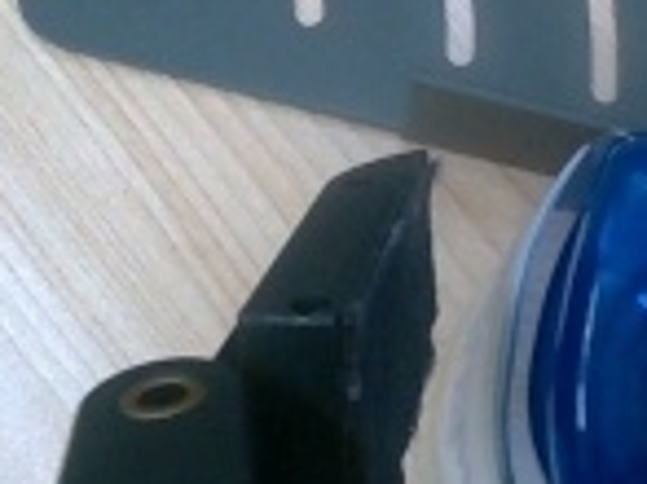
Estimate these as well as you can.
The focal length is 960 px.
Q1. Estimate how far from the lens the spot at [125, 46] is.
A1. Depth: 10.1 in.

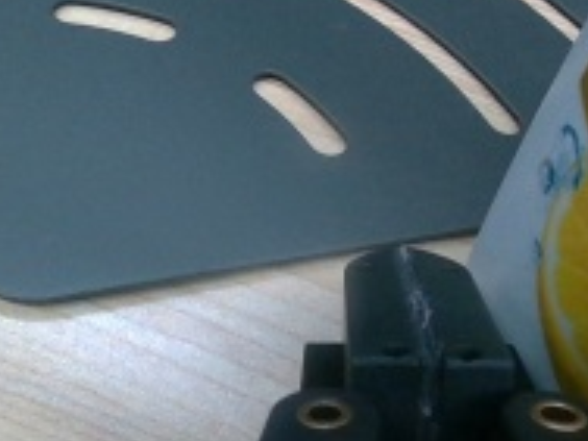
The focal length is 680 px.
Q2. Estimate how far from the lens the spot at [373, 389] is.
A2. Depth: 3.0 in.

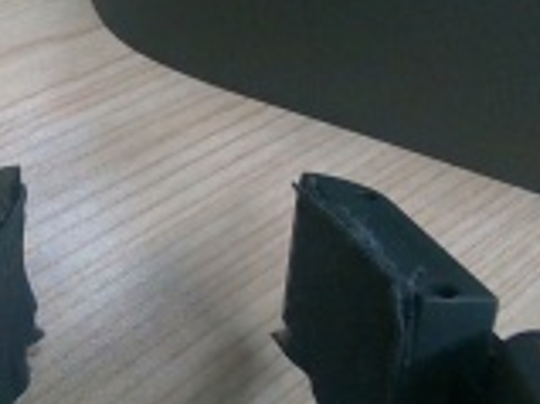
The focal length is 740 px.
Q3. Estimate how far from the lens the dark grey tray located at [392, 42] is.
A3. Depth: 5.1 in.

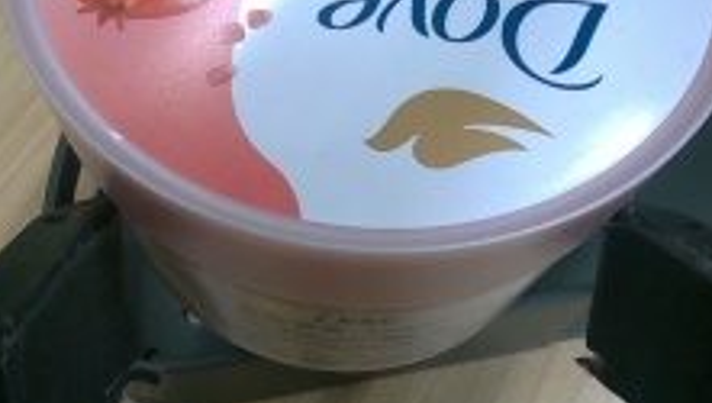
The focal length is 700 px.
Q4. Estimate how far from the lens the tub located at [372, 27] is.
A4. Depth: 2.8 in.

